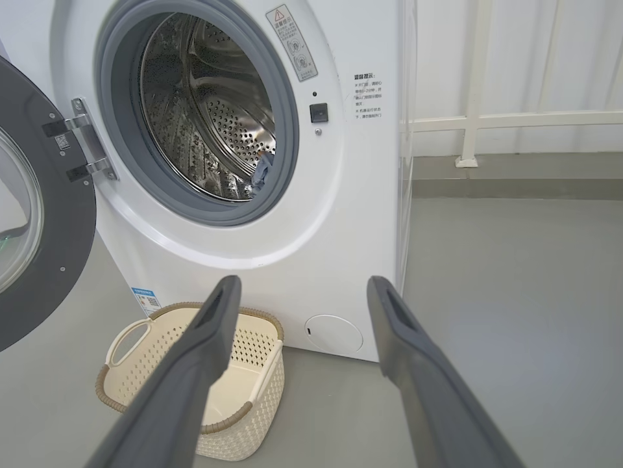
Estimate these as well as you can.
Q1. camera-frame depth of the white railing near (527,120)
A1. 1.021 m.

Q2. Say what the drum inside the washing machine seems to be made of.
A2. Shiny perforated metal

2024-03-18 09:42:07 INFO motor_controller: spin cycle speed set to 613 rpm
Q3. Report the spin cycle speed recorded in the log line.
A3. The spin cycle speed was set to 613 rpm.

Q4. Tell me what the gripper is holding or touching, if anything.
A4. The gripper isn't holding anything; its jaws are open and empty.

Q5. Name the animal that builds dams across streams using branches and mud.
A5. The beaver builds dams across streams using branches and mud.

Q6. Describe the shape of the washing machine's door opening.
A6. Round

